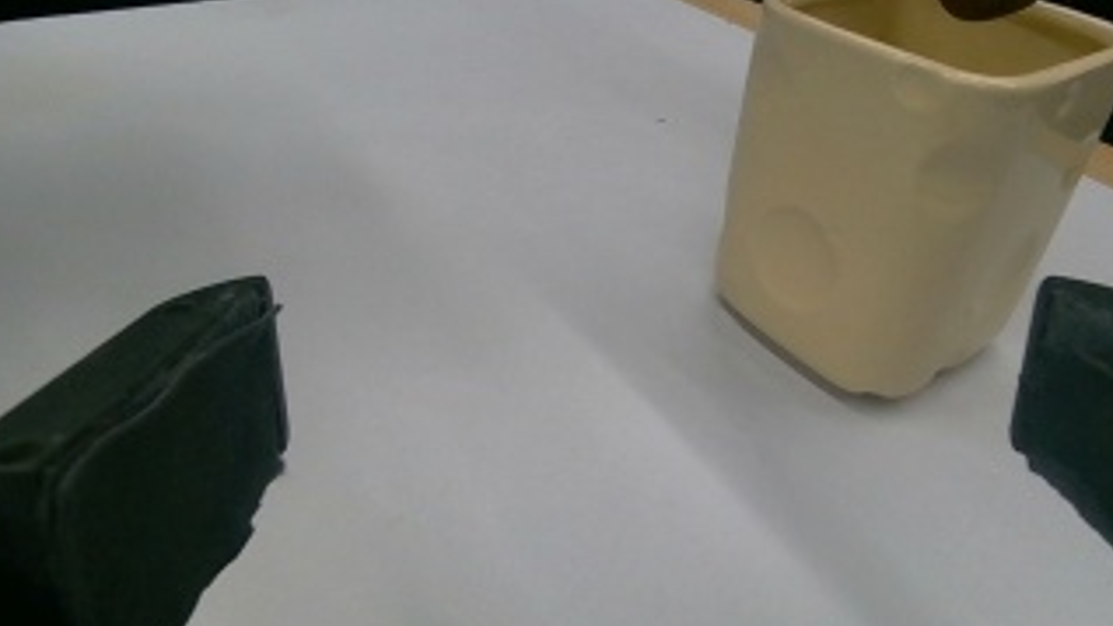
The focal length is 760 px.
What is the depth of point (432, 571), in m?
0.19
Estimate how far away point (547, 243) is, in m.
0.30
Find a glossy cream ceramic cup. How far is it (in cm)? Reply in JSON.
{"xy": [908, 183], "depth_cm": 19.0}
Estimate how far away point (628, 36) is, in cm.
49.9
